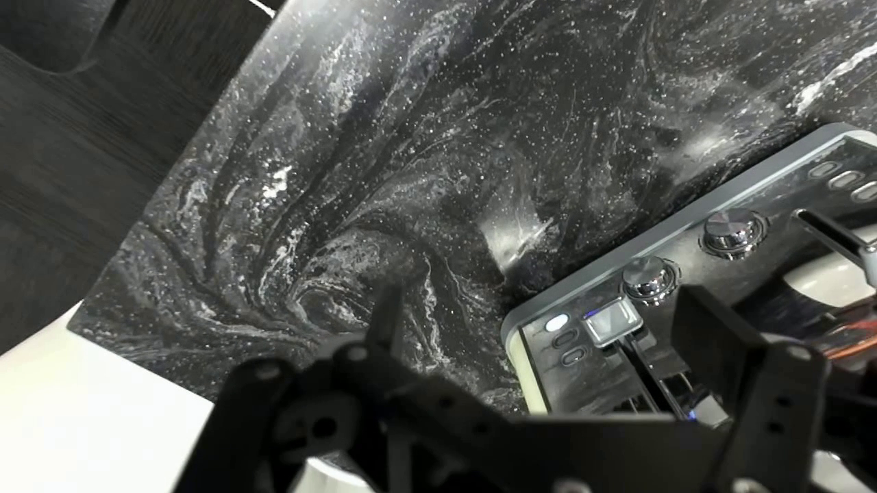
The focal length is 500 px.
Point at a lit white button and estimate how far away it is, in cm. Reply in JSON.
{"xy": [557, 322], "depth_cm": 34.8}
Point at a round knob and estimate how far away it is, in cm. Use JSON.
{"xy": [648, 276], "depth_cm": 31.3}
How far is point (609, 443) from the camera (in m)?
0.09
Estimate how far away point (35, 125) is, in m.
1.01
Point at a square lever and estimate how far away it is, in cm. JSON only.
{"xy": [611, 322], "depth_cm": 29.9}
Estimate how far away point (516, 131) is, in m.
0.33
